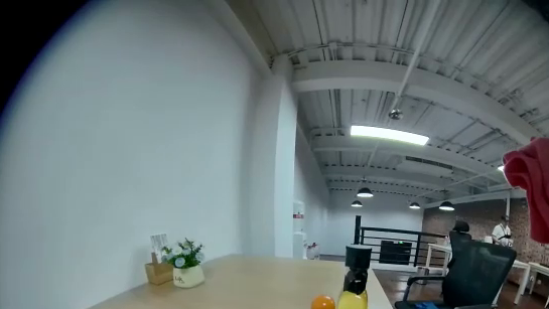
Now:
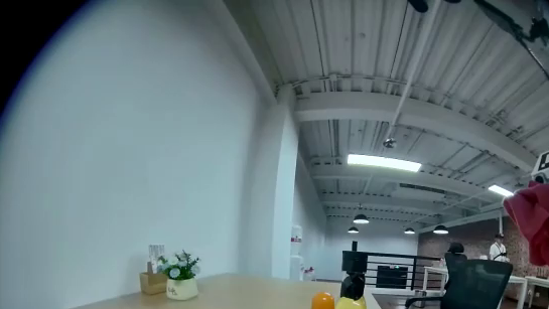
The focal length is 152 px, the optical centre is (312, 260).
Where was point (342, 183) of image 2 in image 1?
[345, 155]
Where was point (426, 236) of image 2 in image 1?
[431, 211]
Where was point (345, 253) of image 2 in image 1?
[347, 249]
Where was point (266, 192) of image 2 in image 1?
[265, 169]
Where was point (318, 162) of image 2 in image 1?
[319, 133]
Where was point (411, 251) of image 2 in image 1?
[416, 226]
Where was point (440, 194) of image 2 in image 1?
[448, 170]
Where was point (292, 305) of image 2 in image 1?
[296, 287]
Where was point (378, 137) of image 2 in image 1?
[383, 107]
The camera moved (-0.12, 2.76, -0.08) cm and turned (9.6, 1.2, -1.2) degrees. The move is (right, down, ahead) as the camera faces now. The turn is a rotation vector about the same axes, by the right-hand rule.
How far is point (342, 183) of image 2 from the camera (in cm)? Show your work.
Match in image 1: (345, 155)
Lens distortion: too large to triangulate
Depth ~ 396.0 cm
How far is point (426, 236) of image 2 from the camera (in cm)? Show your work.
Match in image 1: (431, 211)
Lens distortion: too large to triangulate
Depth ~ 411.7 cm
